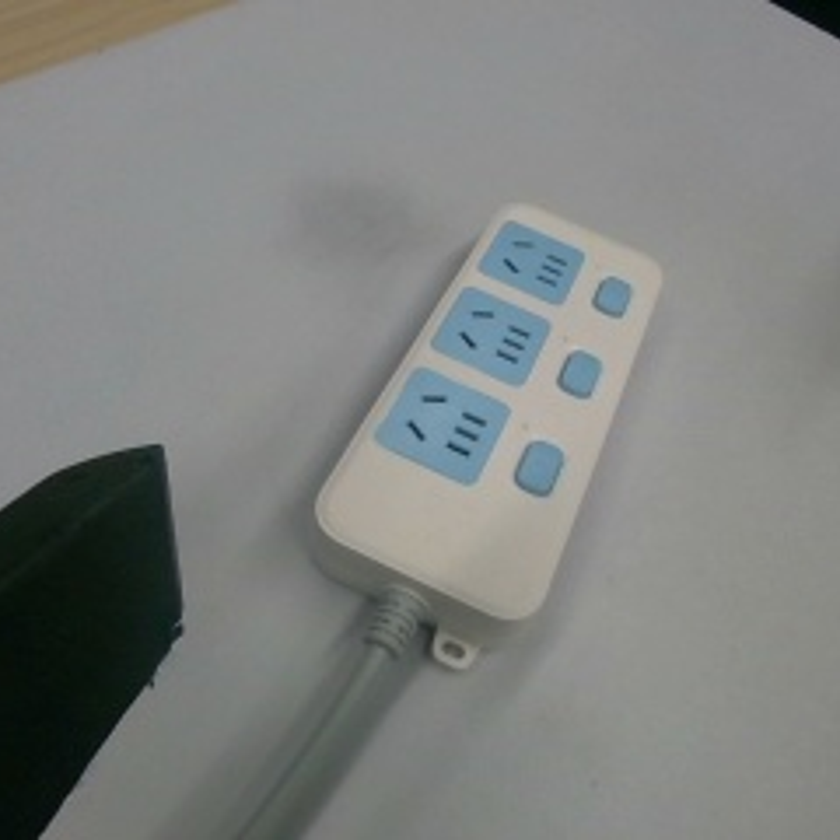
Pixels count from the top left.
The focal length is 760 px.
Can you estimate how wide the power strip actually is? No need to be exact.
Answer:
70 mm
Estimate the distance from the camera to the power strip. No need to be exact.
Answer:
236 mm
